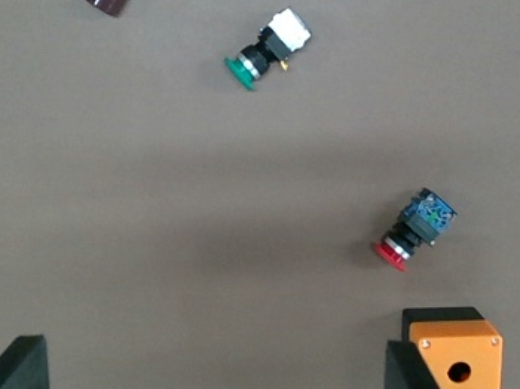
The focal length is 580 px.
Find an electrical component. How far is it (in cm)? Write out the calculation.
Position in the image: (287, 33)
Edges: (238, 79), (302, 22)
Size in the image = √((302 − 238)² + (79 − 22)²) = 86 px
Actual size ≈ 7.7 cm
Depth = focal length × actual size ÷ size in the image = 580 × 7.7 ÷ 86 = 51.9 cm
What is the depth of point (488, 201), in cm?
56.5
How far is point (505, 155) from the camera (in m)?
0.558
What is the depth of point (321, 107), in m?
0.550
